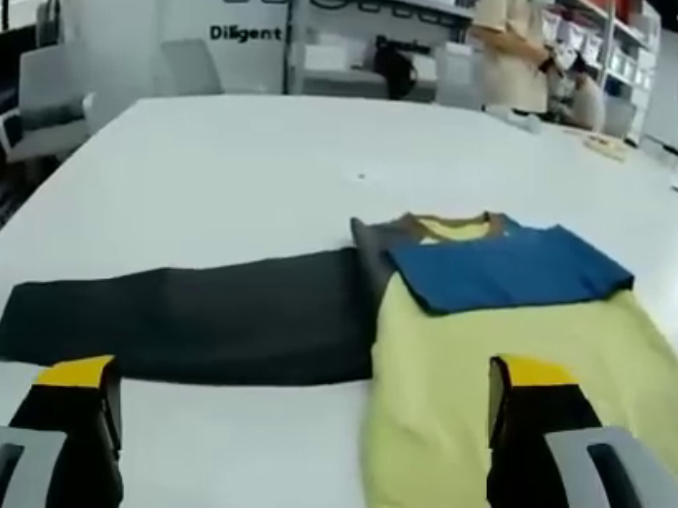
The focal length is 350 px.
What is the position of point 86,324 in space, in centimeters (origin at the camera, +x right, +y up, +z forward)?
(-18.7, -6.0, 21.2)

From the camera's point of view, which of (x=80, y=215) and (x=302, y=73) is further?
(x=302, y=73)

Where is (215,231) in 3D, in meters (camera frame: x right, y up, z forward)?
(-0.125, 0.021, 0.341)

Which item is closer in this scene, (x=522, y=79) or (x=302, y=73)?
(x=522, y=79)

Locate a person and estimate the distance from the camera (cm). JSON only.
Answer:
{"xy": [517, 18], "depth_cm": 102.0}

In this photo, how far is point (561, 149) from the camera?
866 mm

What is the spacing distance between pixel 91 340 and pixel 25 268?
139mm

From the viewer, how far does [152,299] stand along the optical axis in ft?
0.810

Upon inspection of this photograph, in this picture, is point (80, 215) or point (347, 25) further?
point (347, 25)

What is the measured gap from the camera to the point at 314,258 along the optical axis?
0.320 metres

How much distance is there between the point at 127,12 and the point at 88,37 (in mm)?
317

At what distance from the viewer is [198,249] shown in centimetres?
31.3

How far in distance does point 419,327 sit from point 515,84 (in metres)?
1.312

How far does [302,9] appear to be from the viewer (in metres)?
1.605

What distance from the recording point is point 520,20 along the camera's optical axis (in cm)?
102.4

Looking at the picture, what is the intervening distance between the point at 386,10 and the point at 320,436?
2874 mm

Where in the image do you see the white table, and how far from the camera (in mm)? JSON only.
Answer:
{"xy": [220, 167], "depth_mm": 470}

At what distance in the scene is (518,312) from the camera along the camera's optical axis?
285mm

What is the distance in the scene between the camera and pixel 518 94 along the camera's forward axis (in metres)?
1.170
